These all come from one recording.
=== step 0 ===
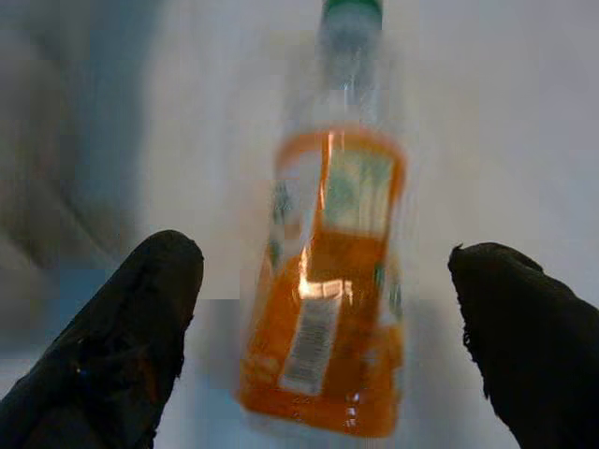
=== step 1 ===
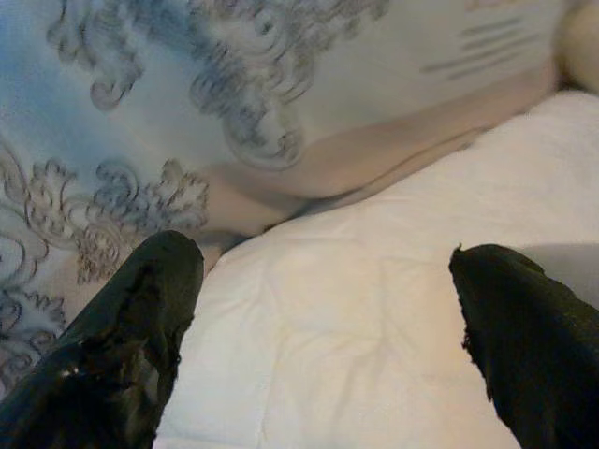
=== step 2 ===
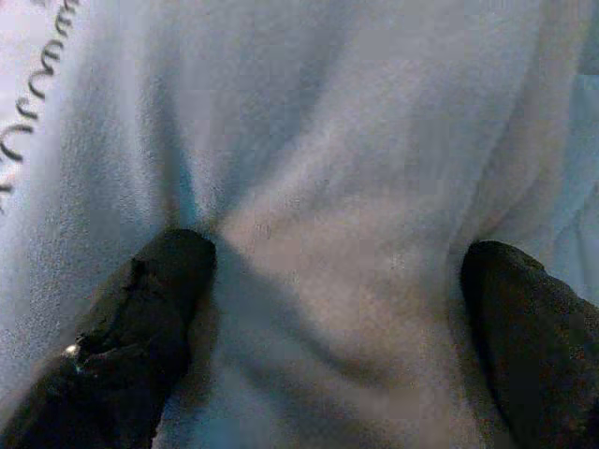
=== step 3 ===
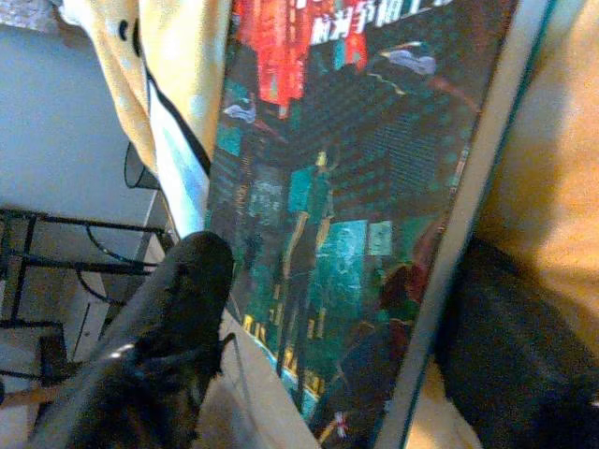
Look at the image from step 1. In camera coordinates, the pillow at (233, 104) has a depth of 33 centimeters.
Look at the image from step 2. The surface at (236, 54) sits 8 centimeters from the camera.
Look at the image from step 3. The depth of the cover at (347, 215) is 9 centimeters.
